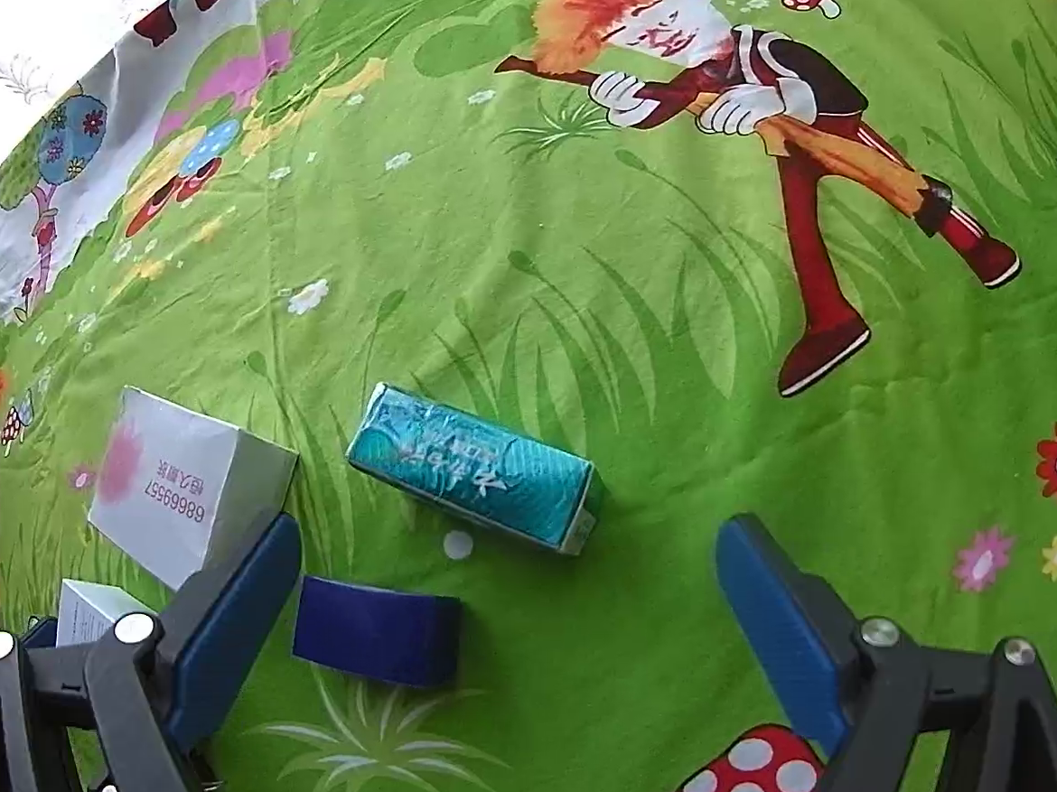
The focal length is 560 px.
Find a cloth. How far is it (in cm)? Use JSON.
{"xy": [363, 169], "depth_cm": 25.1}
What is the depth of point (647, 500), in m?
0.159
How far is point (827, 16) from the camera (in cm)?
20.7
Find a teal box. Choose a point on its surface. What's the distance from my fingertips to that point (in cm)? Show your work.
Where the fingertips would meet: at (515, 510), depth ≈ 12.9 cm
Teal box: at (448, 458), depth ≈ 14.7 cm
Forward = object depth - fingertip depth = 14.7 - 12.9 = 1.8 cm
Right of the fingertips ≈ -1.8 cm
Down from the fingertips ≈ -0.9 cm
Straight-line distance = √(forward² + right² + down²) = √(1.8² + (-1.8)² + (-0.9)²) = 2.7 cm
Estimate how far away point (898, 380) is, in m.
0.145
